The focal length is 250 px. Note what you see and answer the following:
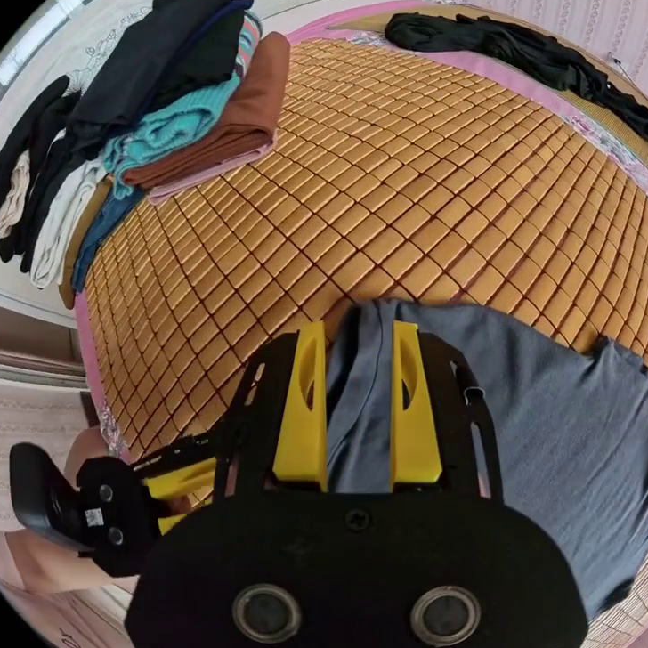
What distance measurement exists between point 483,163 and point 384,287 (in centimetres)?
19.4

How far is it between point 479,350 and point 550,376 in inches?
2.70

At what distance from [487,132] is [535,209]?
13.3 centimetres

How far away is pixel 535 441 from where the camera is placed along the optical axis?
13.7 cm

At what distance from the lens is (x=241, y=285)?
250mm

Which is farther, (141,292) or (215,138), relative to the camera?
(141,292)

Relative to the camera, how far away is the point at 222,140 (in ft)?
0.822

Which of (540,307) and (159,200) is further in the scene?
(159,200)

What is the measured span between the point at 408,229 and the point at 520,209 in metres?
0.124

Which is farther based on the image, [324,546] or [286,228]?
[286,228]

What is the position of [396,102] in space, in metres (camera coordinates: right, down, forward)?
(0.092, -0.319, 0.265)

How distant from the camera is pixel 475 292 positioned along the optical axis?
182 millimetres

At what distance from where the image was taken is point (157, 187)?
1.056ft

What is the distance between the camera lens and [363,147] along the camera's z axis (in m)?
0.253

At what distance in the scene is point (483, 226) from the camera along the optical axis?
191 millimetres

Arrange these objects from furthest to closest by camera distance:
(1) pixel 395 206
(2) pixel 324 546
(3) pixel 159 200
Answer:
(3) pixel 159 200 → (1) pixel 395 206 → (2) pixel 324 546

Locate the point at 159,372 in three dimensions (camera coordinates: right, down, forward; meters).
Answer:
(-0.193, 0.055, 0.258)

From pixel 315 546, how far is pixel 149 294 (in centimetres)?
35.8

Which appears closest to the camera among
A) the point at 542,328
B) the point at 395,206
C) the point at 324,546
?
the point at 324,546

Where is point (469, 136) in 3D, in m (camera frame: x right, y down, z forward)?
(0.169, -0.232, 0.218)

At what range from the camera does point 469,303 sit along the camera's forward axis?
0.180m

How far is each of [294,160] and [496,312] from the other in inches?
11.32

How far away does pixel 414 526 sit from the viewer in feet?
0.130
